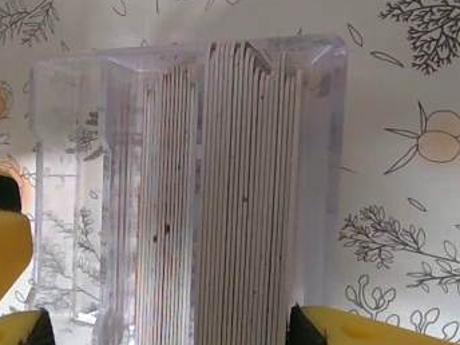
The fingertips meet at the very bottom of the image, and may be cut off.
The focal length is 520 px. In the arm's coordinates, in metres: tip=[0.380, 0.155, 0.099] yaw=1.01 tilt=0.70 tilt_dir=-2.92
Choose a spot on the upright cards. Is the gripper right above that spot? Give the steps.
Upright cards: pixel (222, 241)
Spot straight below the gripper: (218, 304)
Offset right in the picture ≈ 0.002 m
Offset up in the picture ≈ 0.013 m
Picture right, in the arm's axes = (cos(yaw), sin(yaw)) = (cos(1.01), sin(1.01)) = (0.532, 0.847)
Picture up, in the arm's axes = (-sin(yaw), cos(yaw)) = (-0.847, 0.532)
Move = offset right × picture right + offset up × picture up = 0.002 × (0.532, 0.847) + 0.013 × (-0.847, 0.532) = (-0.010, 0.009) m
Target = tip + move = (0.380, 0.155) + (-0.010, 0.009) = (0.370, 0.164) m
Distance to move = √((-0.010)² + 0.009²) = 0.013 m
Lined up (within 0.02 m)? 0.013 < 0.02, so yes
